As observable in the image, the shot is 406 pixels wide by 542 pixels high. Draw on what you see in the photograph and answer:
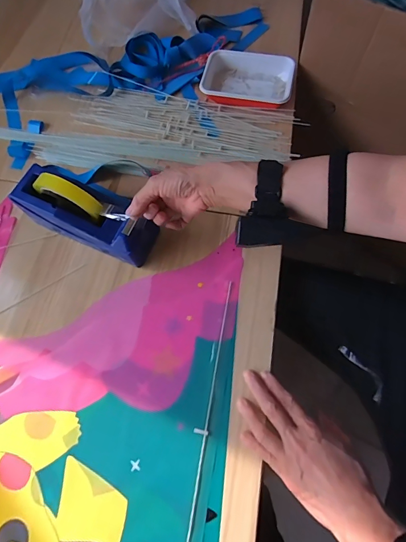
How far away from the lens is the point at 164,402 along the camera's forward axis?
0.516 metres

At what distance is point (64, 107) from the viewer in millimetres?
642

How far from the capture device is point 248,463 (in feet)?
1.625

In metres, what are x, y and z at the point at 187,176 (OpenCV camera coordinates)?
(-0.017, -0.119, 0.395)

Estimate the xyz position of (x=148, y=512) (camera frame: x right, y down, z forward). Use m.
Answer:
(-0.061, 0.256, 0.493)

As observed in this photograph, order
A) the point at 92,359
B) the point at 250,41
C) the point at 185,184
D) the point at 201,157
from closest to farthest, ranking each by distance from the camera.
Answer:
the point at 185,184, the point at 92,359, the point at 201,157, the point at 250,41

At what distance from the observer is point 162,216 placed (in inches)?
18.24

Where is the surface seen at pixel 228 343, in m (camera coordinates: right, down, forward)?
(0.037, 0.085, 0.528)

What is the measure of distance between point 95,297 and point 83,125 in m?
0.328

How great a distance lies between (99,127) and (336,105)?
1.541 ft

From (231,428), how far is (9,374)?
306 mm

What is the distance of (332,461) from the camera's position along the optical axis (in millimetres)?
435

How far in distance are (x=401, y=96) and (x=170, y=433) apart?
24.87 inches

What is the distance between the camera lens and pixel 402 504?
0.418 meters

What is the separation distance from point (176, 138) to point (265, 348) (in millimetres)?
374

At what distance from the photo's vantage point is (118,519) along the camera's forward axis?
0.492 meters

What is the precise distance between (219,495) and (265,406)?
0.112m

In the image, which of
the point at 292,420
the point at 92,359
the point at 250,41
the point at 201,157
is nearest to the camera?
the point at 292,420

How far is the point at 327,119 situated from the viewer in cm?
66.6

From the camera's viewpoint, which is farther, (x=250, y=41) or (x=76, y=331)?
(x=250, y=41)

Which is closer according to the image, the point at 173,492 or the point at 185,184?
the point at 185,184

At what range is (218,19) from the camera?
675 millimetres

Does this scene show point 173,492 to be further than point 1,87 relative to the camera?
No
